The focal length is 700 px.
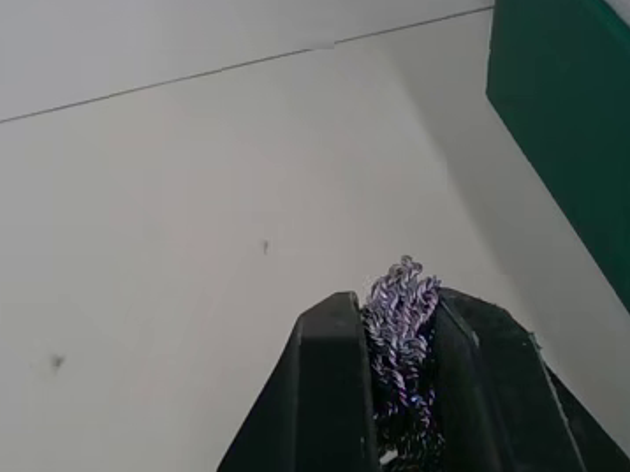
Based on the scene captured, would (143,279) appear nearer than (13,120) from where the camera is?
Yes

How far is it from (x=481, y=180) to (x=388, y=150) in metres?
0.029

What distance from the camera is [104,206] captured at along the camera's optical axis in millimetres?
203

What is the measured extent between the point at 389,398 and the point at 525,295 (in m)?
0.090

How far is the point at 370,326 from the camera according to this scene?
91mm

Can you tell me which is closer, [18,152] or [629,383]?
[629,383]

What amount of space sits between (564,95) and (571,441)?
4.65 inches

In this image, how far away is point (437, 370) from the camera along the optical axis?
8.6 cm

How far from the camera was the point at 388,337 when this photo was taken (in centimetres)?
9.0

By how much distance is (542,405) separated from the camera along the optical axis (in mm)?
68

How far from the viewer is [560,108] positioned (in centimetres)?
16.8

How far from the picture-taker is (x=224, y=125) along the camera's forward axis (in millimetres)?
220

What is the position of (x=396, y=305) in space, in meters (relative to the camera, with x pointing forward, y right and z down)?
(0.092, 0.011, 0.009)

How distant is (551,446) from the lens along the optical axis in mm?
64

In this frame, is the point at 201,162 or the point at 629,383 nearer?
the point at 629,383

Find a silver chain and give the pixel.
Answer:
(398, 321)

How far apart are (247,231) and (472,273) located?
6.1cm

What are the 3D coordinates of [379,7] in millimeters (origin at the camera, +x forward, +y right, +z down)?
(250, 23, -82)
